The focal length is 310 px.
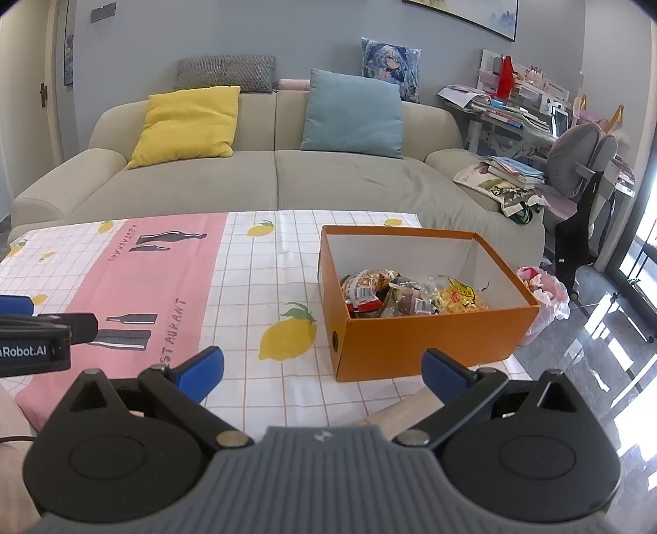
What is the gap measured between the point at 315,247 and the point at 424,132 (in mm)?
1139

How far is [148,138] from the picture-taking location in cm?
103.2

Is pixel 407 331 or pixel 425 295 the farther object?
pixel 425 295

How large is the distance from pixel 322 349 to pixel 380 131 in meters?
1.122

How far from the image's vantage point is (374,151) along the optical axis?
1.258 m

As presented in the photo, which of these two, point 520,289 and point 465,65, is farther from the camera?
point 465,65

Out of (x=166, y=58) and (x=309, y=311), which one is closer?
(x=309, y=311)

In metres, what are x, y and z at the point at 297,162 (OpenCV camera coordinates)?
(-0.101, -0.428, 1.098)

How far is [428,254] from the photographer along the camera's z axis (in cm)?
54.8

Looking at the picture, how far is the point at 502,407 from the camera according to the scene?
0.075 meters

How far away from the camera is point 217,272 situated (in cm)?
55.8

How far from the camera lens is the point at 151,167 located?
99.8cm

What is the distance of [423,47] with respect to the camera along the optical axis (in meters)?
1.297

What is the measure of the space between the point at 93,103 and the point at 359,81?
4.895 ft

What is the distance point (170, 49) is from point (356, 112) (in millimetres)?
1063

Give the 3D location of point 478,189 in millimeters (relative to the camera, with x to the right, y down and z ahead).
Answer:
(607, -349, 1078)

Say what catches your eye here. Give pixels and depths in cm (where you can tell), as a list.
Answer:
- bin bag (541,296)
- beige sofa (267,176): 99.5 cm
- grey chair (579,164)
- open orange cardboard box (435,345)

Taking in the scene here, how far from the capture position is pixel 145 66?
1147 millimetres
